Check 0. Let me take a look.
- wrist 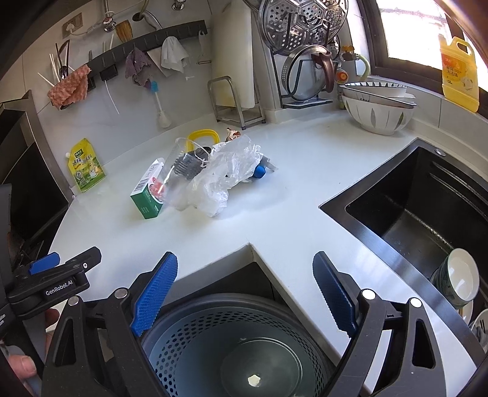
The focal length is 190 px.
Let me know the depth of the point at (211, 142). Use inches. 19.1 inches.
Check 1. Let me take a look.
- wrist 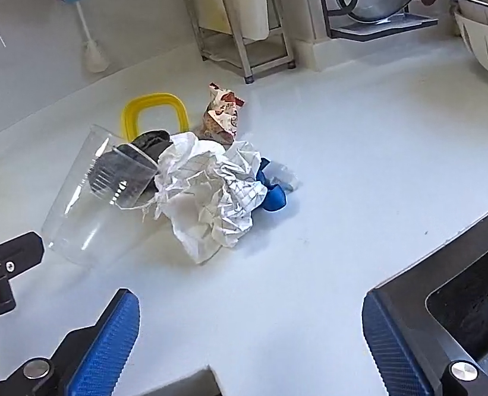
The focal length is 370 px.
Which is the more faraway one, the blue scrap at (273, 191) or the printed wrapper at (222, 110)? The printed wrapper.
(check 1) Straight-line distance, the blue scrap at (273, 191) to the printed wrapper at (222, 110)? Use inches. 5.8 inches.
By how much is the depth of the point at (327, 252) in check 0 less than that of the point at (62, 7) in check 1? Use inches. 14.0 inches.
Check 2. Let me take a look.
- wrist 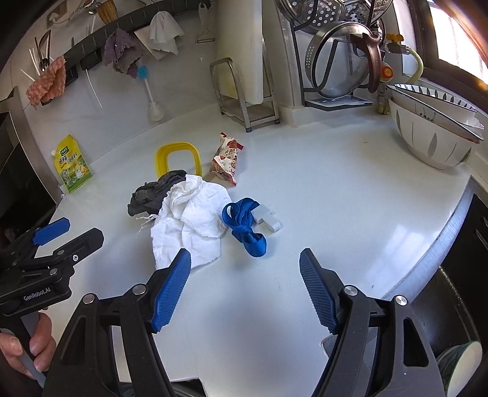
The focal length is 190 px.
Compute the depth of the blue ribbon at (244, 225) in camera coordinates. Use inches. 7.2 inches.
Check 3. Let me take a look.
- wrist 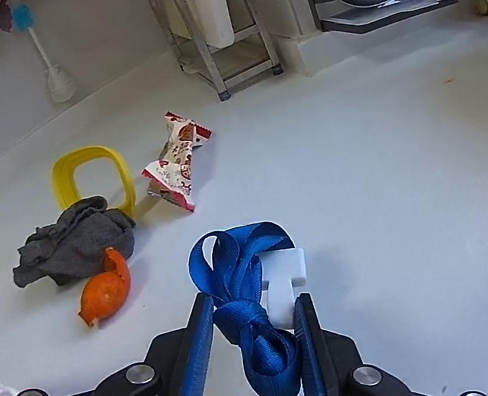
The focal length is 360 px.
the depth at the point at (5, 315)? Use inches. 10.1 inches.
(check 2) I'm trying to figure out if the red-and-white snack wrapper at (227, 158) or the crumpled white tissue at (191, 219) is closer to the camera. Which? The crumpled white tissue.
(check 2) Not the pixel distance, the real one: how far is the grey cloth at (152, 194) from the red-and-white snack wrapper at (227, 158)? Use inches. 4.3 inches.
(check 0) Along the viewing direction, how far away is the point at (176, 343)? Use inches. 9.0 inches.
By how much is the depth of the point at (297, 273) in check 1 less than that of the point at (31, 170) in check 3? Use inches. 11.6 inches.
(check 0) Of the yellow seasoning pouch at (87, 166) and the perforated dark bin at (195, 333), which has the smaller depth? The perforated dark bin.
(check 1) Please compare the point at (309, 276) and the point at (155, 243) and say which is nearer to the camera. The point at (309, 276).
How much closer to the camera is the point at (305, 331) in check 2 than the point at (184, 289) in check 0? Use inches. 3.4 inches.
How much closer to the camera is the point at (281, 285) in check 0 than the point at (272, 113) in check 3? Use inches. 6.9 inches.
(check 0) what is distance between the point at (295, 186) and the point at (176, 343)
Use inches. 12.1 inches.
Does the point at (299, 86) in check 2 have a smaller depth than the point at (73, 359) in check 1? No.
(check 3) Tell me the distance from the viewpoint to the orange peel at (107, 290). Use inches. 8.0 inches.
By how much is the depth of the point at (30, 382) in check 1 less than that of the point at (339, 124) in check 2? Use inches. 10.8 inches.
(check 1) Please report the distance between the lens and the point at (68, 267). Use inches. 10.8 inches.
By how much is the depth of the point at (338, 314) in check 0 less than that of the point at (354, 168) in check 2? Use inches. 6.2 inches.
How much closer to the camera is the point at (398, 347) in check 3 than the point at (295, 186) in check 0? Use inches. 5.0 inches.
